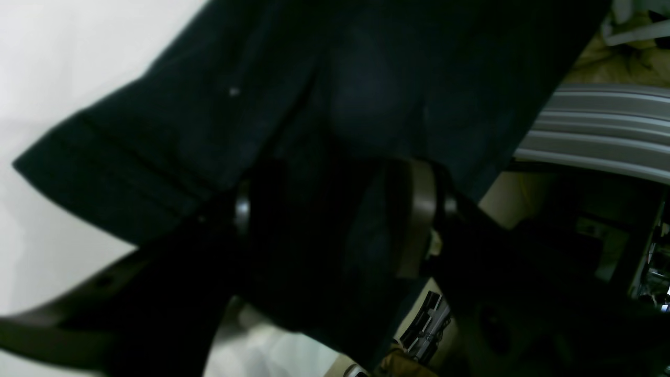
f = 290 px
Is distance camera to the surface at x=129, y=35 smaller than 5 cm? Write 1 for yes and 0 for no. 0
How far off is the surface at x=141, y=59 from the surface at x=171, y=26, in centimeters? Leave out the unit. 1.8
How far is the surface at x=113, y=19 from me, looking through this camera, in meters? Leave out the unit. 0.103
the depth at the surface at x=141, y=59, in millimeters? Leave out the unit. 107
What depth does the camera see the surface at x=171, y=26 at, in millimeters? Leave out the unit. 111
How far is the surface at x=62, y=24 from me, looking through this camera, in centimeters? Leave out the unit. 9.6
